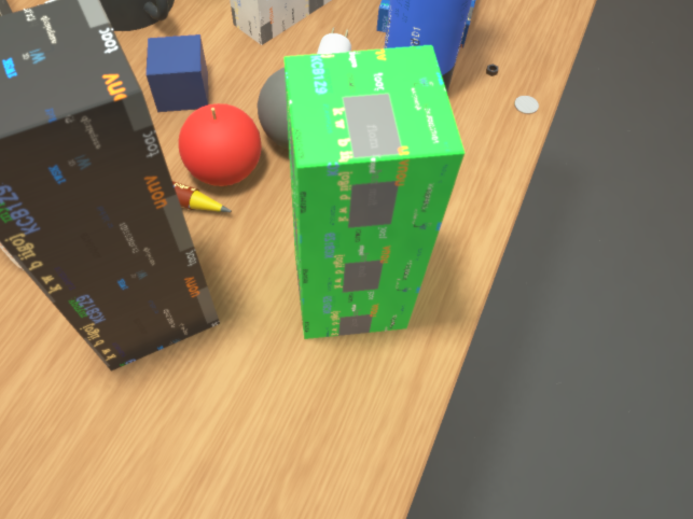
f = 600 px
From this vantage point, how far off is the spot at pixel [94, 306]? Use a full sentence. -> From the lens, the spot at pixel [94, 306] is about 32 centimeters away.
Find how much deeper the spot at pixel [185, 365] is than the box seen at [66, 170] in this image. Use a full sentence. -> The camera's distance to the spot at pixel [185, 365] is greater than its distance to the box seen at [66, 170] by 16 centimeters.
How far into the scene is the spot at pixel [91, 109], counting from the camera? Use a full sentence. -> Judging by eye, the spot at pixel [91, 109] is 22 centimeters from the camera.
How far away from the viewer does the spot at pixel [63, 262] sit? Use a full sentence. -> The spot at pixel [63, 262] is at a depth of 28 centimeters.
